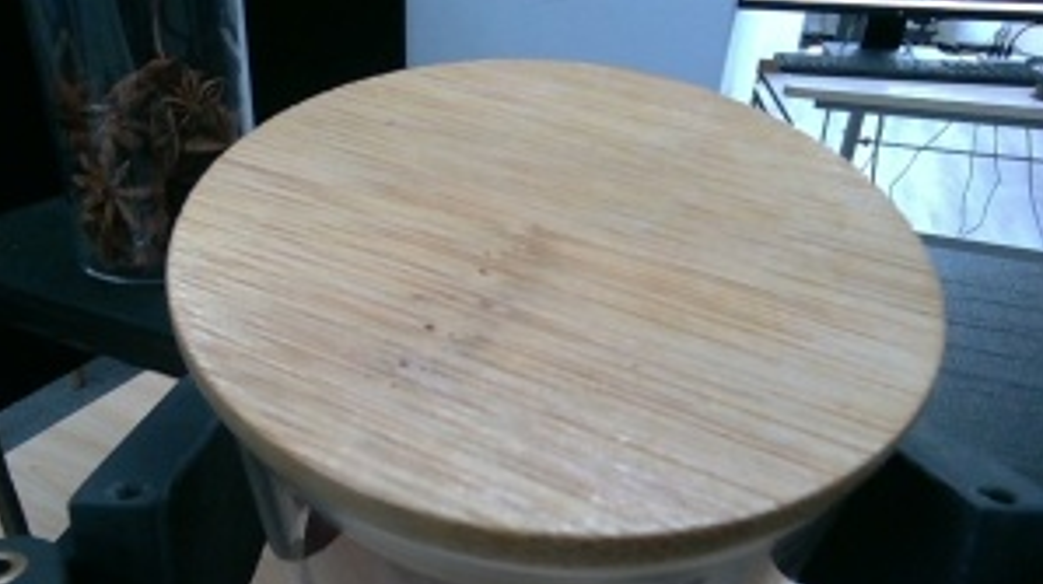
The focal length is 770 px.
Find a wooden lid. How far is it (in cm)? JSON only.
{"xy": [561, 316], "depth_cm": 6.4}
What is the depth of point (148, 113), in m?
0.229
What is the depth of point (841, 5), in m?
1.759
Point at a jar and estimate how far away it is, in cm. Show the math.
Position in the image: (131, 5)
Endpoints: (55, 114), (247, 99)
Span in pixels = √((247 − 55)² + (114 − 99)²) = 193 px
True span ≈ 5.7 cm
Depth = focal length × true span / span in pixels = 770 × 5.7 / 193 = 22.7 cm
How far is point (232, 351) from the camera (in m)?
0.061
